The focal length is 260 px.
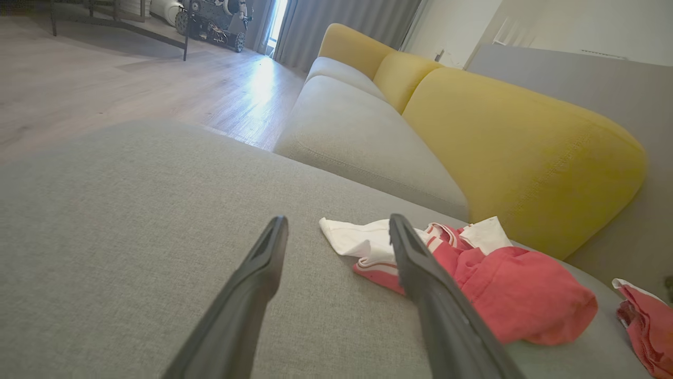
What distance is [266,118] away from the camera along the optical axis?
5.150 ft

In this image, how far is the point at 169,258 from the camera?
8.01 inches

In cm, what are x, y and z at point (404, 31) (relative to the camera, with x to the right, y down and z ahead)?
(86.4, -215.2, 320.3)

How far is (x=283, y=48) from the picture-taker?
326.7 centimetres

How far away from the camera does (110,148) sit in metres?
0.29

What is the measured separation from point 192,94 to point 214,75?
21.34 inches

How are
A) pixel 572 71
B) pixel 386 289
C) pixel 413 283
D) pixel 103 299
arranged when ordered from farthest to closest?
pixel 572 71, pixel 386 289, pixel 103 299, pixel 413 283

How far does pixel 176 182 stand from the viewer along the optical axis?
0.28 meters

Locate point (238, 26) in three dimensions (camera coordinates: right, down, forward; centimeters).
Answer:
(-106.7, -190.9, 275.0)

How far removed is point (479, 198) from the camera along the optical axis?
2.478 ft

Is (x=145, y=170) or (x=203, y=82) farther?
(x=203, y=82)

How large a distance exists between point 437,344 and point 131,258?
224 mm

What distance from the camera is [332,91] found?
110.3 centimetres

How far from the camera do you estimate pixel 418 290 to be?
0.08m

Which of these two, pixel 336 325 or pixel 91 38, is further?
pixel 91 38

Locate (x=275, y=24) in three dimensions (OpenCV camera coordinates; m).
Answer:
(-0.764, -2.223, 3.177)

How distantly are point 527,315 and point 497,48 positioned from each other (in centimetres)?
171.0

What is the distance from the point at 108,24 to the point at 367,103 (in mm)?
2029

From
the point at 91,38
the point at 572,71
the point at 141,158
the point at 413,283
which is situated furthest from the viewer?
the point at 91,38

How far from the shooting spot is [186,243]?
22.0 cm

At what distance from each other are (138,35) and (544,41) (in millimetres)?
2832

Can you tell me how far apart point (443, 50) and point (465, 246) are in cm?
222.1

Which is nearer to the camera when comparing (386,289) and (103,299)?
(103,299)
